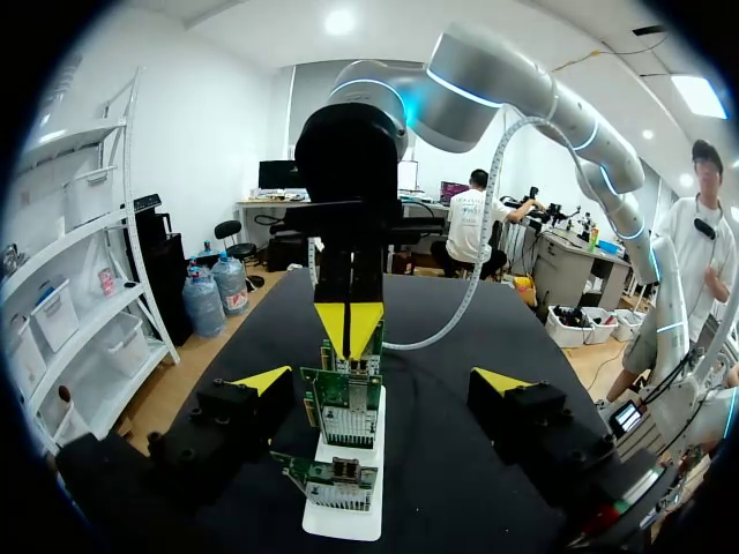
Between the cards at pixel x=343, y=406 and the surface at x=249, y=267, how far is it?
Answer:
2.82 m
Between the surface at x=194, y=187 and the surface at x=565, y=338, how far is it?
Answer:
3.33 m
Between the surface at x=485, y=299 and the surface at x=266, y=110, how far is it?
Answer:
3.33 m
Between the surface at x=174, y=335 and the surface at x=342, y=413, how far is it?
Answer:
1.70 m
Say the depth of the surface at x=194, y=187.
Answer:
1.58 m
